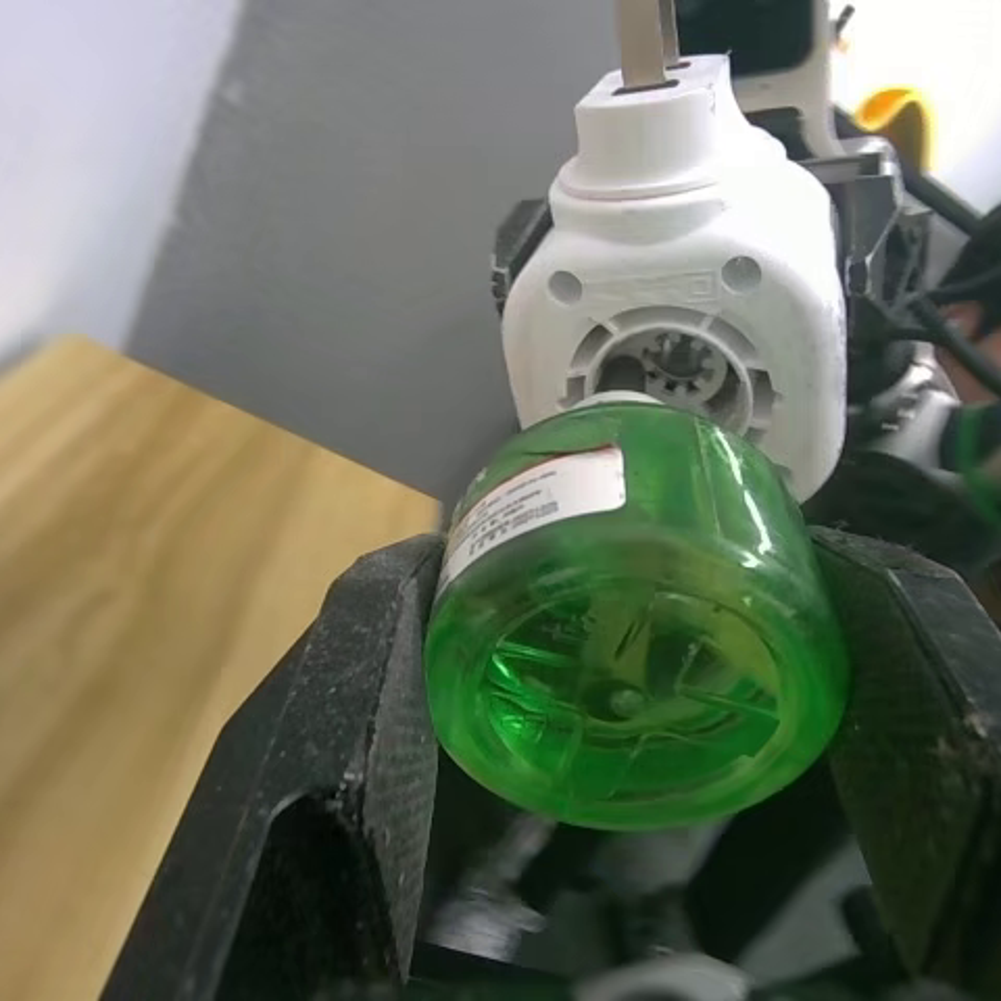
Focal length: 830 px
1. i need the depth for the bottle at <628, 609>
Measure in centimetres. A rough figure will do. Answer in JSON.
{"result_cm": 8}
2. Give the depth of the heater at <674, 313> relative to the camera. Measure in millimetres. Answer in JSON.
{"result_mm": 121}
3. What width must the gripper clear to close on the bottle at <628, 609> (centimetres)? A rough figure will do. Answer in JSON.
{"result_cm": 4}
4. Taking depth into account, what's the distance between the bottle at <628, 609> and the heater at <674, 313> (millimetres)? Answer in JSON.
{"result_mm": 58}
